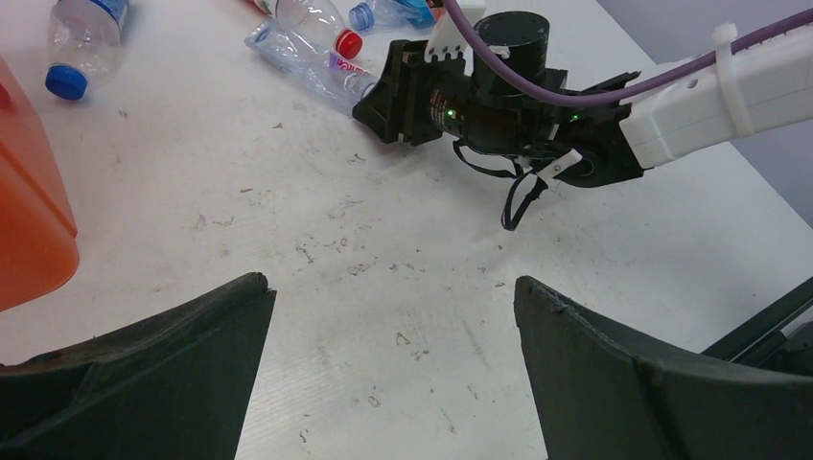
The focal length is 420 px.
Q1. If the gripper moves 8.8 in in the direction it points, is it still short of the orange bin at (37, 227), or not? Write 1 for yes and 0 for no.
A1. 0

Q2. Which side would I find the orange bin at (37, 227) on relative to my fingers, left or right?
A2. left

